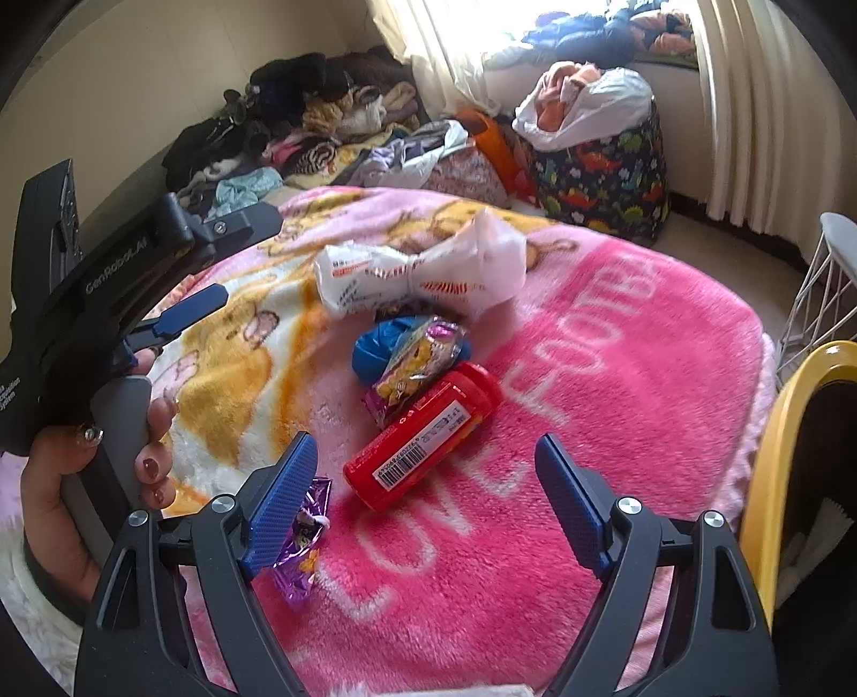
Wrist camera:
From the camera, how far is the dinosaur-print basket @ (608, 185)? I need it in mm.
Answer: 812 millimeters
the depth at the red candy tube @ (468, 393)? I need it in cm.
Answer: 17 centimeters
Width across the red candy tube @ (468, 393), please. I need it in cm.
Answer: 3 centimeters
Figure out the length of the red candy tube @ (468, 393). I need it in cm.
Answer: 9 centimeters
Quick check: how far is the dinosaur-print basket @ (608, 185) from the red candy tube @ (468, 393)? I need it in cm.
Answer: 100 centimeters
